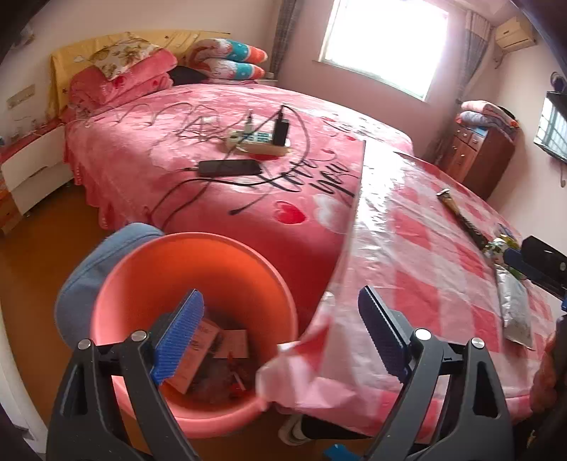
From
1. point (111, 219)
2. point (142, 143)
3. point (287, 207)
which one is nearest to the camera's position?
point (287, 207)

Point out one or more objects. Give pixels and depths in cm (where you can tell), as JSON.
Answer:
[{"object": "silver wrapper", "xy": [514, 301]}, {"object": "orange bin", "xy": [198, 262], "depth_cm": 27.2}, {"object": "bedspread", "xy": [149, 160], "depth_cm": 42.7}]

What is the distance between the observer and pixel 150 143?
1.588 ft

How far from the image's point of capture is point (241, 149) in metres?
0.526

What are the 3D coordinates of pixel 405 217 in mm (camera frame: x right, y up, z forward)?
(163, 18, 250)

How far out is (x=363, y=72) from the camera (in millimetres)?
1976

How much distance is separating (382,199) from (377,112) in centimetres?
257.6

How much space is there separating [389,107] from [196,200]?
104.30 inches

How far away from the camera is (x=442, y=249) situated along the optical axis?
21.8cm

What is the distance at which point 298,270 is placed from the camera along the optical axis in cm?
29.3

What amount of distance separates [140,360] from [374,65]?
3.042 meters

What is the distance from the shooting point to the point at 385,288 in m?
0.161

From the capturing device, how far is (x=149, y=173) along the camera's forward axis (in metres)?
0.410

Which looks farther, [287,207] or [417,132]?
[417,132]

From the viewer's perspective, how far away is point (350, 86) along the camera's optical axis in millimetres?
2140

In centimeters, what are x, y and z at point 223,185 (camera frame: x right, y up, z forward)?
(-10.5, 8.4, 38.5)

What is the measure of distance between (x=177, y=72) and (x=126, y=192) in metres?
1.426

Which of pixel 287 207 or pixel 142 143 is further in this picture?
pixel 142 143
